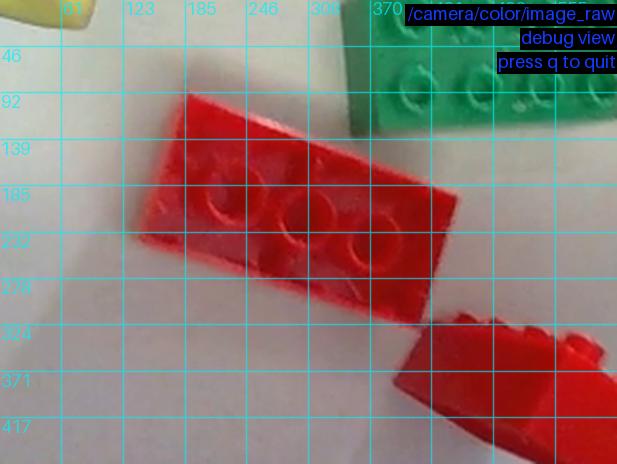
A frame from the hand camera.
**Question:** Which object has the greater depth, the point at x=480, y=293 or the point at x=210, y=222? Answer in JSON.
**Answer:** {"value": "point at x=480, y=293"}

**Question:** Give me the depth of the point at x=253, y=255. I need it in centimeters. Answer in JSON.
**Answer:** {"value_cm": 19.9}

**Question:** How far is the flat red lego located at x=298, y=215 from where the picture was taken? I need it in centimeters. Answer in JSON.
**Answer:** {"value_cm": 20.1}

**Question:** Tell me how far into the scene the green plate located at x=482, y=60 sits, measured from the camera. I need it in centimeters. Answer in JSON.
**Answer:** {"value_cm": 21.4}

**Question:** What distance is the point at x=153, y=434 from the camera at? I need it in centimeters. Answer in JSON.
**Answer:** {"value_cm": 21.2}

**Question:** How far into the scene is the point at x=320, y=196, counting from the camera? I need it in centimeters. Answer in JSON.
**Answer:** {"value_cm": 20.0}

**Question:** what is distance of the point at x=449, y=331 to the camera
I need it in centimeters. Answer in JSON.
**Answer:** {"value_cm": 21.8}

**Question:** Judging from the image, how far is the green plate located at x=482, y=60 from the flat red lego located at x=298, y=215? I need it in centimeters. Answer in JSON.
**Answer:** {"value_cm": 5.6}

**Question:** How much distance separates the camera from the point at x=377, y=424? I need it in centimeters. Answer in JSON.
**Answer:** {"value_cm": 22.8}

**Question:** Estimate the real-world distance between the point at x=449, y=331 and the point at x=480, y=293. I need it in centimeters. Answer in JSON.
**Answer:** {"value_cm": 2.2}

